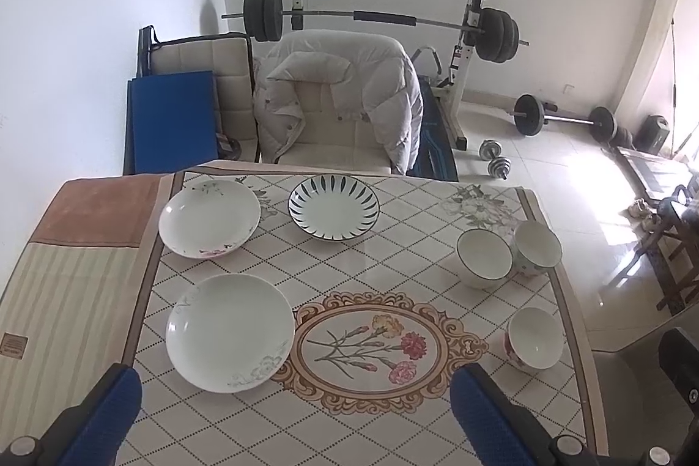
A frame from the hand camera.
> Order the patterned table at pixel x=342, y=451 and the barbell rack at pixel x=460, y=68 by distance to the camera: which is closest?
The patterned table
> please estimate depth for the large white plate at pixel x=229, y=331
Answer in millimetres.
Approximately 597 mm
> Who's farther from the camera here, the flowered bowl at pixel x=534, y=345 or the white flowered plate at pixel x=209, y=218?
The white flowered plate
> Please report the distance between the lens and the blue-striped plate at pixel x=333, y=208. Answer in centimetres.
Approximately 74.7 cm
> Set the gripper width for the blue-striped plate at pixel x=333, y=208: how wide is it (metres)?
Approximately 0.184 m
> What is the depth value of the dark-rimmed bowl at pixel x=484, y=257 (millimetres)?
Approximately 622 mm
